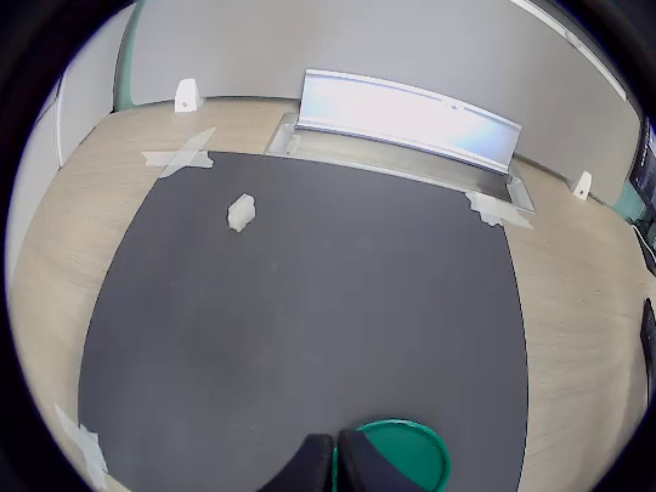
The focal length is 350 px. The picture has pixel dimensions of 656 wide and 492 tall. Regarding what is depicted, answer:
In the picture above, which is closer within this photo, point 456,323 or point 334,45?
point 456,323

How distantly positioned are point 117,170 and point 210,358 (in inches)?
11.76

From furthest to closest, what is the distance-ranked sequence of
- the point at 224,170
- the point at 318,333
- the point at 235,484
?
the point at 224,170 → the point at 318,333 → the point at 235,484

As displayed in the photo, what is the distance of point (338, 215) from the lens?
321 millimetres

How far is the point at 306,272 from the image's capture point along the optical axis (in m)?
0.277

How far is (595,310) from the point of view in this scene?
11.14 inches

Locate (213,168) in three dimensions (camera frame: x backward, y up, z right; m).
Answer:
(-0.350, 0.087, -0.128)

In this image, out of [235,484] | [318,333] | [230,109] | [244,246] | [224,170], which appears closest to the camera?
[235,484]

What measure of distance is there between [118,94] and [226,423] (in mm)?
652

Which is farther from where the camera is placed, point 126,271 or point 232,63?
point 232,63

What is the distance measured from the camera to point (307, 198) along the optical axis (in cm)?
33.1

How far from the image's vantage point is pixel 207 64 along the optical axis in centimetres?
38.9

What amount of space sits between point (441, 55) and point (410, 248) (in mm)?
267

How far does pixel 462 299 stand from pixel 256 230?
188mm

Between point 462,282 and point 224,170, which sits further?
point 224,170

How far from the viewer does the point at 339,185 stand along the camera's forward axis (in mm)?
350

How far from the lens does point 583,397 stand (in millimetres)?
207

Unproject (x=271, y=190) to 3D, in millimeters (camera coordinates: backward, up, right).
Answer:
(-334, 55, -56)

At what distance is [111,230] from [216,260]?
0.473ft

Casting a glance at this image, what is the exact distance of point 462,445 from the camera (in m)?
0.191

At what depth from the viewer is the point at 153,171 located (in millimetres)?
342

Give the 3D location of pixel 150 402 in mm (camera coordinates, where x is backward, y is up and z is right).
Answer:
(-186, -112, -135)

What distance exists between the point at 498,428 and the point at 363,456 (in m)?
0.211
